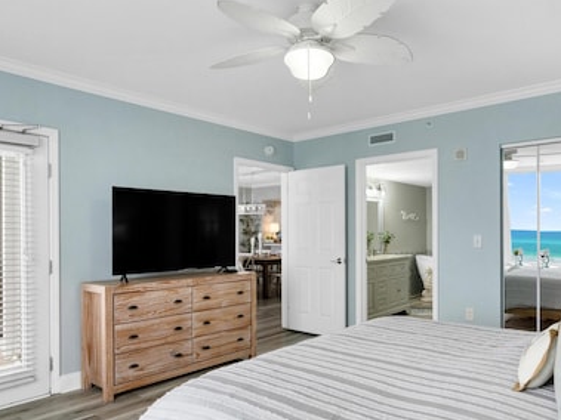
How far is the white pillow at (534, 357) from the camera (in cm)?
161.0
